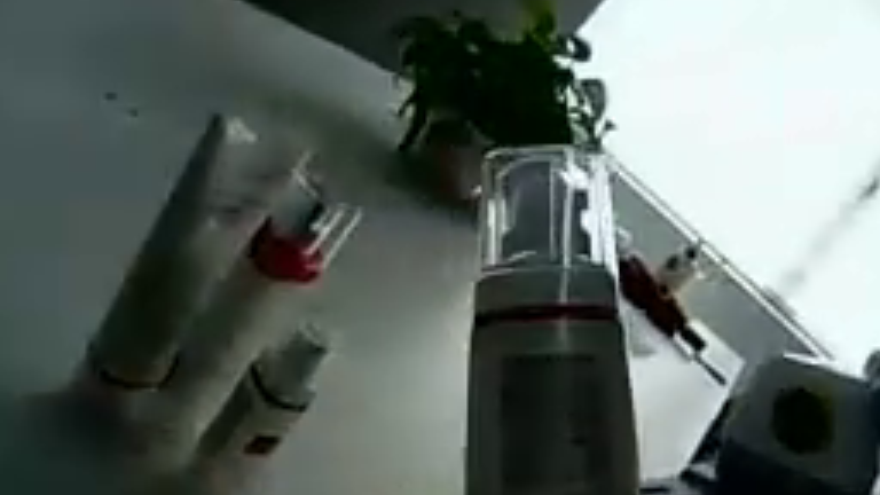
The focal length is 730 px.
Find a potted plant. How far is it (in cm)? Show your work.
Location: (489, 87)
Endpoints: (406, 117), (575, 72)
Size in the image = √((575 - 406)² + (117 - 72)²) = 175 px
Actual size ≈ 28.6 cm
Depth = focal length × actual size / size in the image = 730 × 28.6 / 175 = 119.3 cm
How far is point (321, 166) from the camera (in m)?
0.886
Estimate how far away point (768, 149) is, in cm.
249.3
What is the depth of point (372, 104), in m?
1.403
